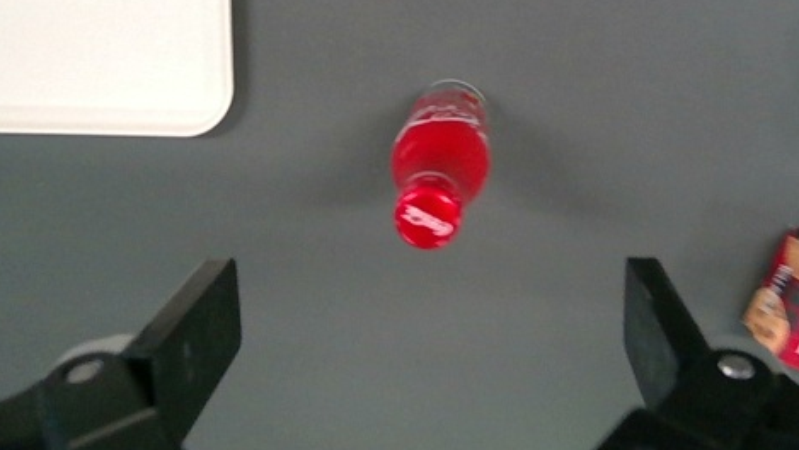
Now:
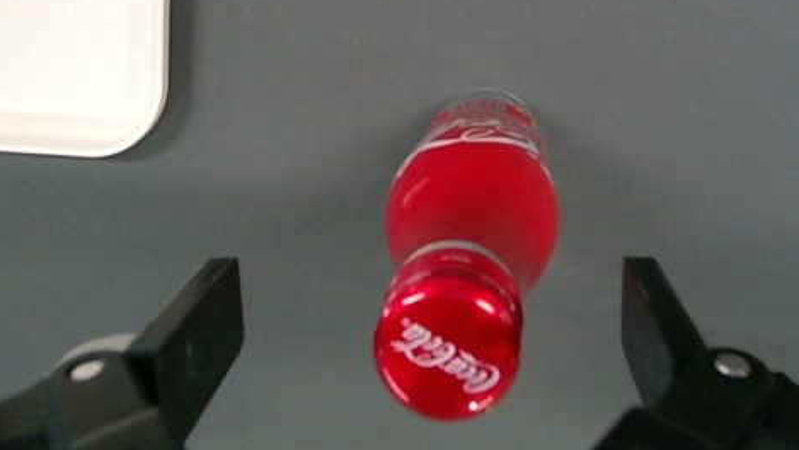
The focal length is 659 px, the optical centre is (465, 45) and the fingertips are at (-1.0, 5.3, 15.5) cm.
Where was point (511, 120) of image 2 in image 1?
[463, 103]
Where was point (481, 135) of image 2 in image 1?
[443, 116]
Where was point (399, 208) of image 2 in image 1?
[399, 159]
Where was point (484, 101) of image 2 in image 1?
[447, 90]
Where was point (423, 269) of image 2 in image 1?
[416, 183]
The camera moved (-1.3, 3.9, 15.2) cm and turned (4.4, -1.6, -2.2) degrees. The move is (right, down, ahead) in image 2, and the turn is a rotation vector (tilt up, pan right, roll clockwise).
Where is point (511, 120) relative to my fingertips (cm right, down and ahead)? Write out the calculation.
Same point in image 1: (463, 103)
Lens distortion: small
Without the rotation = (463, 103) rotated by (-4.4, 1.6, 2.2) degrees = (478, 155)
Parallax in y = 155 - 120 = 35 px
Pixels from centre = 155 - 45 = 110 px
Depth = (focal length × move down - pixels from centre × move ahead) / parallax = (659 × 3.9 - 110 × 15.2) / 35 = (2570.1 - 1672) / 35 = 898.1 / 35 = 25.7 cm
Right of the camera = (x - centre x) × depth / focal length = (511 - 465) × 25.7 / 659 = 1.8 cm
Down from the camera = (y - centre y) × depth / focal length = (120 - 45) × 25.7 / 659 = 2.9 cm
Offset = (right, down, depth) - fingertips = (1.8, 2.9, 25.7) - (-1.0, 5.3, 15.5) = (2.8, -2.4, 10.2) cm
Between the fingers? no
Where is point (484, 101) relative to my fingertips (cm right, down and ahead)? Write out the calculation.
Same point in image 1: (447, 90)
Lens distortion: small
Without the rotation = (447, 90) rotated by (-4.4, 1.6, 2.2) degrees = (463, 141)
Parallax in y = 141 - 101 = 40 px
Pixels from centre = 141 - 45 = 96 px
Depth = (focal length × move down - pixels from centre × move ahead) / parallax = (659 × 3.9 - 96 × 15.2) / 40 = (2570.1 - 1459.2) / 40 = 1110.9 / 40 = 27.8 cm
Right of the camera = (x - centre x) × depth / focal length = (484 - 465) × 27.8 / 659 = 0.8 cm
Down from the camera = (y - centre y) × depth / focal length = (101 - 45) × 27.8 / 659 = 2.4 cm
Offset = (right, down, depth) - fingertips = (0.8, 2.4, 27.8) - (-1.0, 5.3, 15.5) = (1.8, -2.9, 12.3) cm
Between the fingers? no
